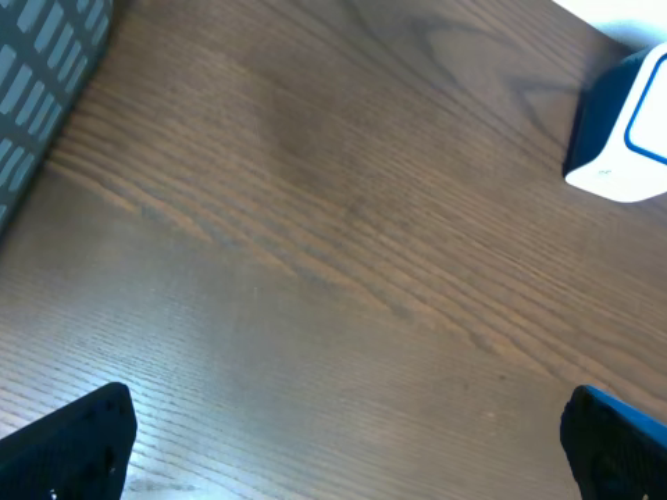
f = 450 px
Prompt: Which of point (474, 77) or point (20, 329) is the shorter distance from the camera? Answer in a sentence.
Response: Point (20, 329) sits closer.

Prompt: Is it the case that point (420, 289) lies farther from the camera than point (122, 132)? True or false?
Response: True.

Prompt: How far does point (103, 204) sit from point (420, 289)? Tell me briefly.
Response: Around 26.8 cm.

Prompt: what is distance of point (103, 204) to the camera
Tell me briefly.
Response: About 34.5 cm.

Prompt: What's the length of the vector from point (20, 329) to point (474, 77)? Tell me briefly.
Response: About 43.3 cm, straight-line.

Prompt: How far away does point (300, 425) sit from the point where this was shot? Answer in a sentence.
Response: I'd estimate 37.6 cm.

